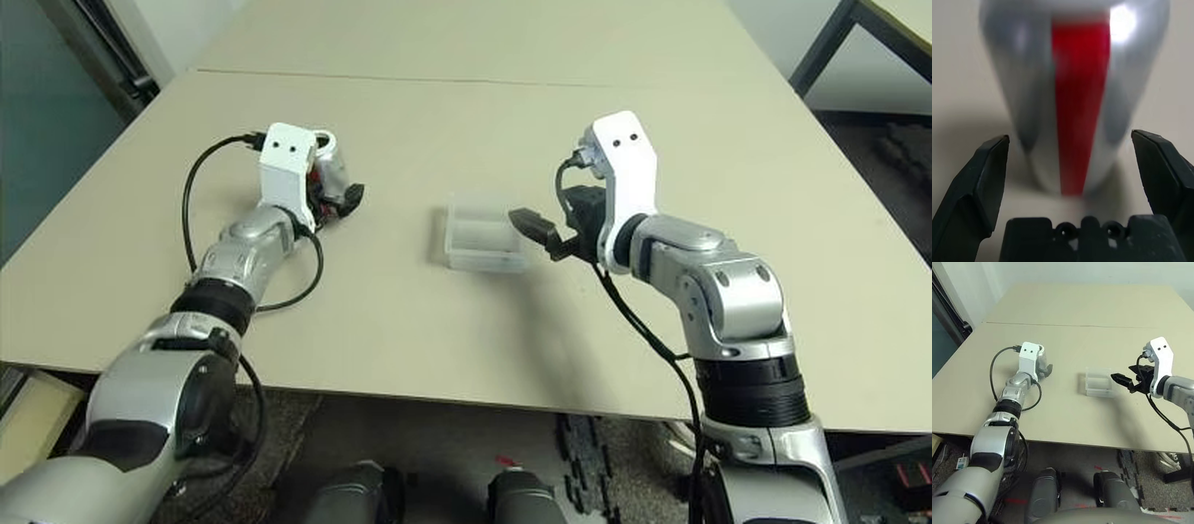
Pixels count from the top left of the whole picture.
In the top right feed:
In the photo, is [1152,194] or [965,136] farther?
[965,136]

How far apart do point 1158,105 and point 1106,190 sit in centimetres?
9.0

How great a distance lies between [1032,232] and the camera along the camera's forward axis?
63 mm

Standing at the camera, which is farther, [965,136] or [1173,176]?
[965,136]

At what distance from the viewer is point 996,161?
10.1 cm

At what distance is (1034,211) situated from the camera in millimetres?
137

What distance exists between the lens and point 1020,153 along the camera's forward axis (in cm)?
15.9

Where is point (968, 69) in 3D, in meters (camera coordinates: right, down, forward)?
(-0.096, -0.062, 0.214)

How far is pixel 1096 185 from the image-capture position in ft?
0.476

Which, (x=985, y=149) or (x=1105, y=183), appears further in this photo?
(x=1105, y=183)

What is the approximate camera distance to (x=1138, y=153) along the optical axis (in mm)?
114

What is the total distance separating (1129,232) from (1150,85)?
16.4cm

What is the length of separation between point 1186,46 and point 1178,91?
0.069 m

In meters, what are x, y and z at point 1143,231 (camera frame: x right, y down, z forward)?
(0.023, 0.029, 0.062)

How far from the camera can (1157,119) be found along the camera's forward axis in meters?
0.176

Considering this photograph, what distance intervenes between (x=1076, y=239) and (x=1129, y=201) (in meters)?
0.089

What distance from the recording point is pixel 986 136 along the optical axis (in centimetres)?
16.7
